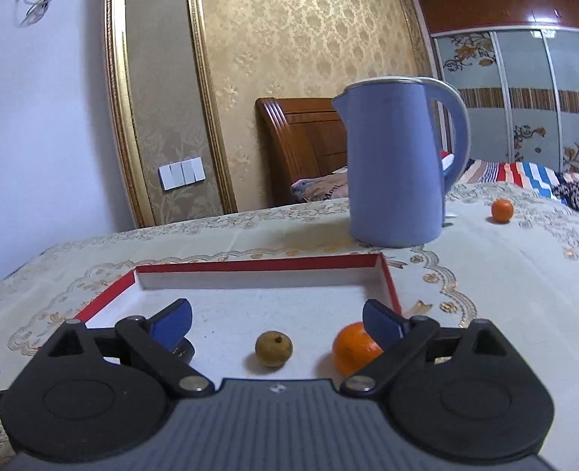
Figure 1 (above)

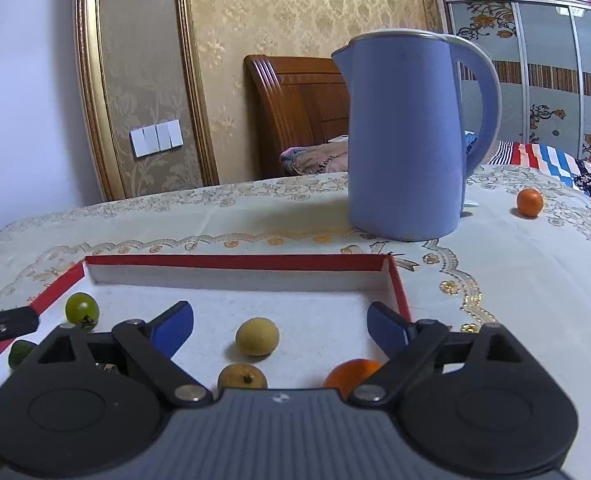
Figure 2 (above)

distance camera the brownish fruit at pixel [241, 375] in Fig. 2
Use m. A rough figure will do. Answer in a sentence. In camera coordinates, the brownish fruit at pixel [241, 375] in Fig. 2 has a depth of 0.16 meters.
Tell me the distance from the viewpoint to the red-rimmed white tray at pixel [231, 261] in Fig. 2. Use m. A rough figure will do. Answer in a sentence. Along the camera's viewing axis, the red-rimmed white tray at pixel [231, 261] in Fig. 2 is 0.26 meters out.
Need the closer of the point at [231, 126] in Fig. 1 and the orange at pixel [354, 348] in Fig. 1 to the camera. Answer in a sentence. Between the point at [231, 126] in Fig. 1 and the orange at pixel [354, 348] in Fig. 1, the one more in the foreground is the orange at pixel [354, 348] in Fig. 1.
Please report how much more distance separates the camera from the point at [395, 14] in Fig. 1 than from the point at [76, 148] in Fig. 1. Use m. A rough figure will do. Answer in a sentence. The point at [395, 14] in Fig. 1 sits deeper in the scene than the point at [76, 148] in Fig. 1, by 1.14 meters.
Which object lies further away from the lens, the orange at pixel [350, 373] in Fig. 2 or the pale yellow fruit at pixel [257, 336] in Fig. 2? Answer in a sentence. Between the pale yellow fruit at pixel [257, 336] in Fig. 2 and the orange at pixel [350, 373] in Fig. 2, the one that lies farther from the camera is the pale yellow fruit.
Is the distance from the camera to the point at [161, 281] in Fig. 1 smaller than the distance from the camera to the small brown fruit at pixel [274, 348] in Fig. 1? No.
